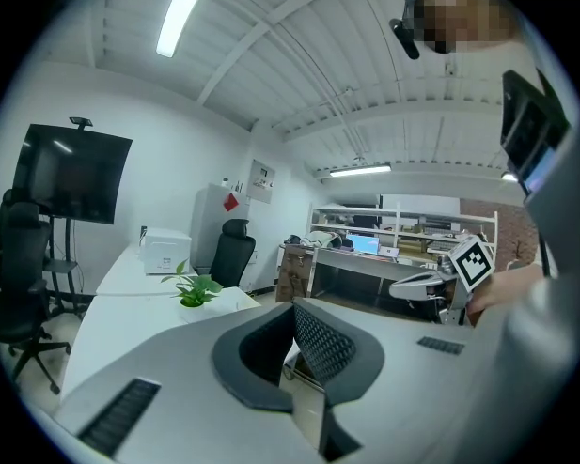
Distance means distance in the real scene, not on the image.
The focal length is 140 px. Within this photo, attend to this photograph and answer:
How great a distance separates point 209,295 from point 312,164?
343.5cm

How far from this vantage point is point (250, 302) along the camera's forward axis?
0.702 meters

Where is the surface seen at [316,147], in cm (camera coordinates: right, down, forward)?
(51.8, -166.7, 251.3)

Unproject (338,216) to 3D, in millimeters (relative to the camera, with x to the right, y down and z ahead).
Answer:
(1367, -435, 3800)

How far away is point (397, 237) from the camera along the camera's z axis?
2.184 m

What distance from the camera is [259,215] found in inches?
84.56

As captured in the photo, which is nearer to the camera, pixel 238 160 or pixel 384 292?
pixel 384 292

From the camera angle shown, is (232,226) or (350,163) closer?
(232,226)

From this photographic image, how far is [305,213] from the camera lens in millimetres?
3287

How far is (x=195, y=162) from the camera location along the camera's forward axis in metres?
1.481

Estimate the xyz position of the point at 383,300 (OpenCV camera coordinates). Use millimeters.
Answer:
(648, 479, 822)

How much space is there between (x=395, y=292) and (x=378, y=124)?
7.850 ft

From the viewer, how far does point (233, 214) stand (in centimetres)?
145.2

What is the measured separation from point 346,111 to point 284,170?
1.379m

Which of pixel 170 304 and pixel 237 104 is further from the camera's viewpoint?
pixel 237 104

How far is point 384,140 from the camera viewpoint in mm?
1810

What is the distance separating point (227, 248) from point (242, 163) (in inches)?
56.27

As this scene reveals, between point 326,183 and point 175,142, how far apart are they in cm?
360.8

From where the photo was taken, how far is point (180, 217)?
1.449 meters

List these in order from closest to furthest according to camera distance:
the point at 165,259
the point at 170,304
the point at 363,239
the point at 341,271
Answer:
the point at 170,304 < the point at 165,259 < the point at 341,271 < the point at 363,239

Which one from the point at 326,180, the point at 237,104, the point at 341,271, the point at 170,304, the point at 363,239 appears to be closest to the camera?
the point at 170,304

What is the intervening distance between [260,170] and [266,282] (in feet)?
6.136

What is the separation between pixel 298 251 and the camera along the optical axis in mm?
858
